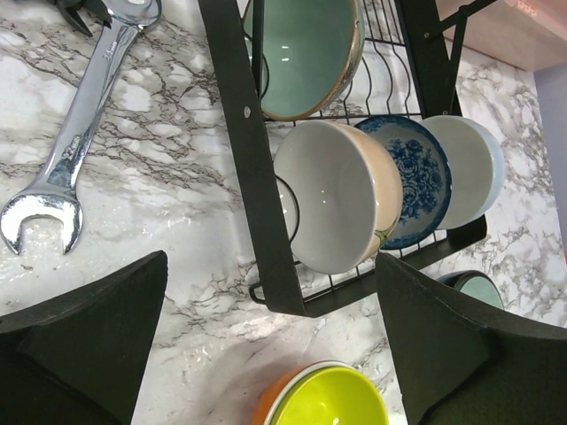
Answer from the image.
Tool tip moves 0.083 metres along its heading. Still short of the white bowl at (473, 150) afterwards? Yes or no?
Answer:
Yes.
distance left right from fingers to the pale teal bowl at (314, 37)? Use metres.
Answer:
0.029 metres right.
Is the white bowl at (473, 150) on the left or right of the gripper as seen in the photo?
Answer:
Right.
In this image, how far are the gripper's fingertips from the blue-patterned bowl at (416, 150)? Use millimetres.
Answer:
225 millimetres.
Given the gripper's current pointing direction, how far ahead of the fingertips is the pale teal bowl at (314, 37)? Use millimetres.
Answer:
210 millimetres.
